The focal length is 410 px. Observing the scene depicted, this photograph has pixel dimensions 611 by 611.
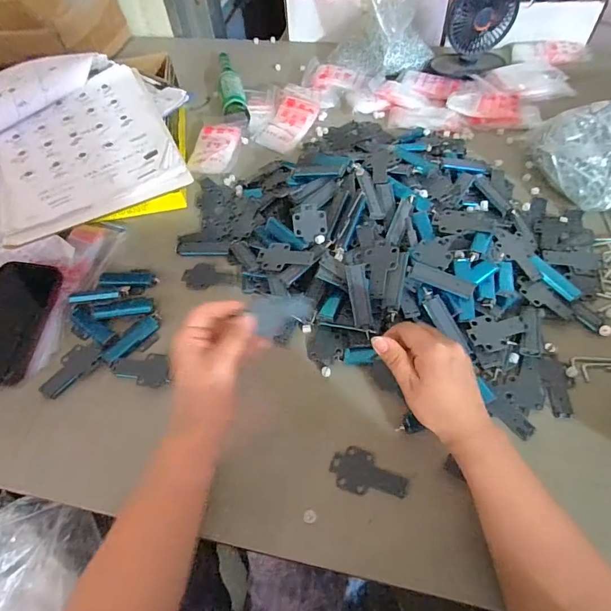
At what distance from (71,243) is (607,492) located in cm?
72.7

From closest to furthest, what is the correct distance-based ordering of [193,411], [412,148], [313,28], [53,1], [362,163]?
1. [193,411]
2. [362,163]
3. [412,148]
4. [53,1]
5. [313,28]

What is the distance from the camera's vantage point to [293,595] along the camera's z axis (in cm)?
47.0

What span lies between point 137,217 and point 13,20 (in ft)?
1.89

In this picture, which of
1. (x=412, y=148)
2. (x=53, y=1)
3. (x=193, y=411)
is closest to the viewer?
(x=193, y=411)

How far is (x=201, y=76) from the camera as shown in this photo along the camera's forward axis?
2.961ft

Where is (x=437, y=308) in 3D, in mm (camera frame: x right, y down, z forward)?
(150, 4, 463)

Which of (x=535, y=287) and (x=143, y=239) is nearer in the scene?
(x=535, y=287)

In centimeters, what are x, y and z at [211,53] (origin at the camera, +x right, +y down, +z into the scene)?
(-21.6, -57.9, 93.4)

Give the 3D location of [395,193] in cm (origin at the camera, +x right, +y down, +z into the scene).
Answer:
(12.4, -15.5, 55.9)

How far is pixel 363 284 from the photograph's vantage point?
0.48 m

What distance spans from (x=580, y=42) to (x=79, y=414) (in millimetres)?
1127

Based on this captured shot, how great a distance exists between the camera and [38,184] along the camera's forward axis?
51.4cm

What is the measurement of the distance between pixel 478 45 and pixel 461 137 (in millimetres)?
210

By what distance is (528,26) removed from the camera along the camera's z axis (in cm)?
84.1

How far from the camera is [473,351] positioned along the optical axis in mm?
457

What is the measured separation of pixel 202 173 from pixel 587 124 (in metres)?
0.60

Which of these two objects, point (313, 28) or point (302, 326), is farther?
point (313, 28)

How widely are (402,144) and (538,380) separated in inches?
16.91

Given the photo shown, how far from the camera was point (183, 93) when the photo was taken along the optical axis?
0.64 m

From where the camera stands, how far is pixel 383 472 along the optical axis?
42.1 centimetres

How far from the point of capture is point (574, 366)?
0.47 metres

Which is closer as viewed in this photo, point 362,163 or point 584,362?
point 584,362
